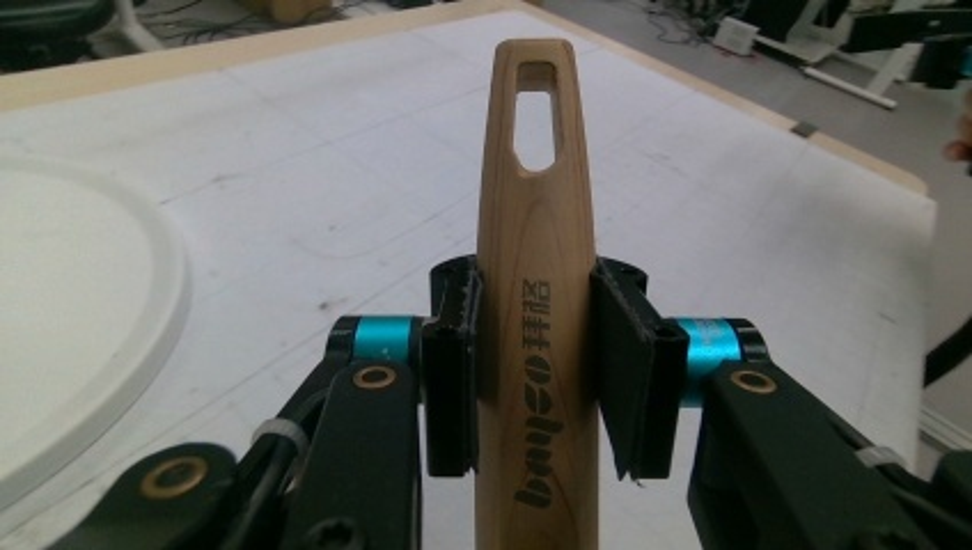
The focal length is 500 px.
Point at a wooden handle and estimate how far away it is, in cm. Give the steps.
Position in the image: (535, 253)
Edges: (484, 294), (588, 294)
Size in pixels = 588 - 484 = 104 px
Physical size ≈ 1.7 cm
Depth = focal length * physical size / size in pixels = 500 * 1.7 / 104 = 8.2 cm
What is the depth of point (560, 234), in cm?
8.1
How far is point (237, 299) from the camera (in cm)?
23.4
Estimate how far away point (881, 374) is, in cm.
27.9
